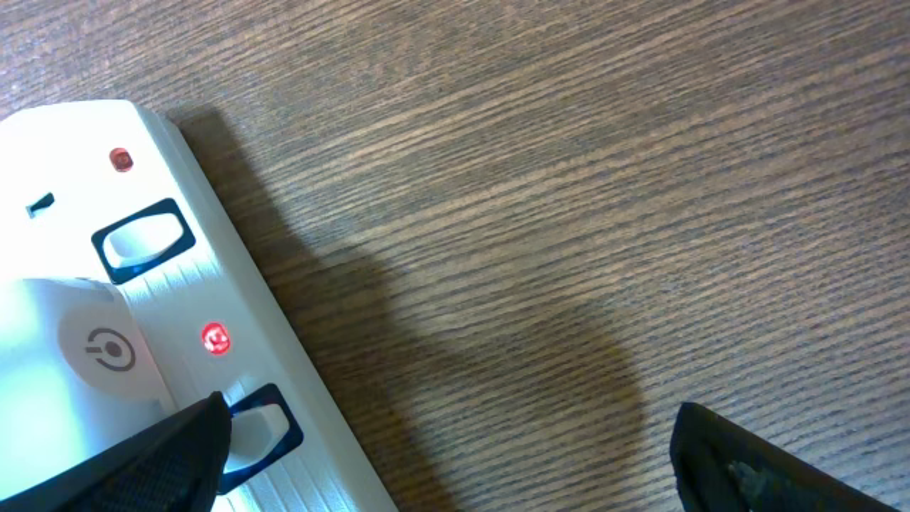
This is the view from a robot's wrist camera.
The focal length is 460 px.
[request] Verify: TCP axis passes within 4 cm of the switch at pixel (137, 242). Answer yes or no.
[reply] No
[request] Forward gap along the tool axis between gripper tips and the switch at pixel (137, 242) (centimeters)?
[reply] 2.9 cm
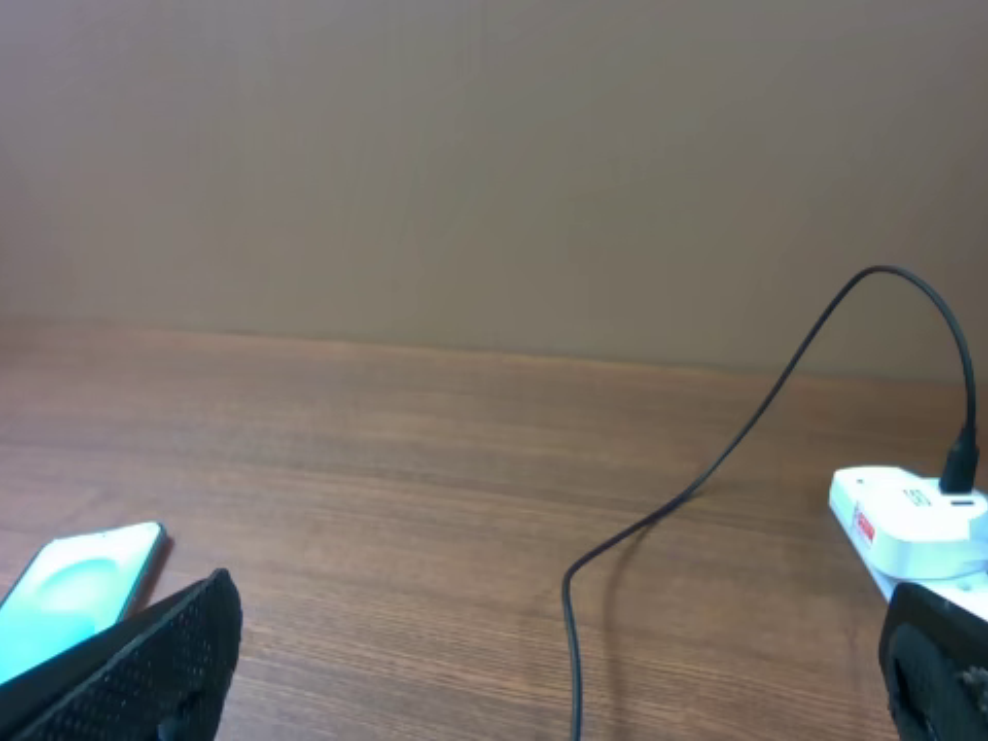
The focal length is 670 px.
[request] Forward gap along the tool axis between gripper tips and the phone at pixel (71, 595) (centimeters)?
[reply] 19.8 cm
